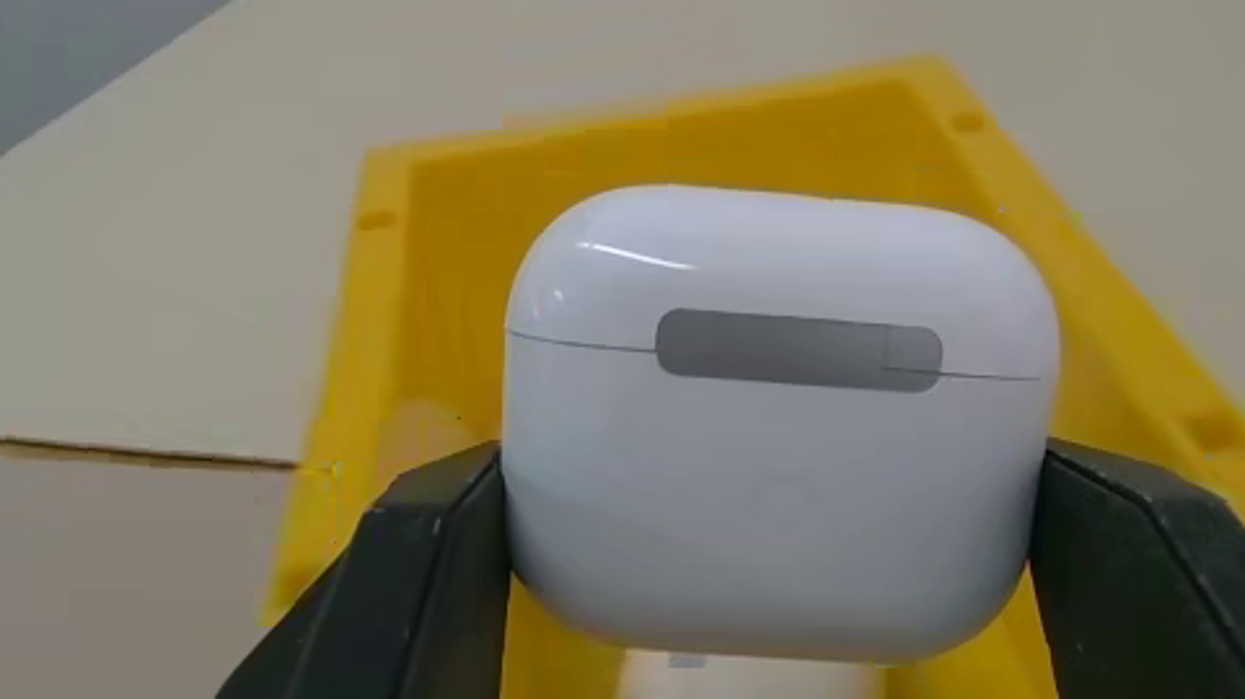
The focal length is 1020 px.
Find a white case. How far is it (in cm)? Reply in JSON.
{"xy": [777, 420], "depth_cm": 8.7}
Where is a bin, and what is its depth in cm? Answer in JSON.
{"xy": [423, 291], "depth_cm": 17.5}
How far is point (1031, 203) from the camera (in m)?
0.150
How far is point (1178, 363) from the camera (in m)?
0.117
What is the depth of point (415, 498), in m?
0.084
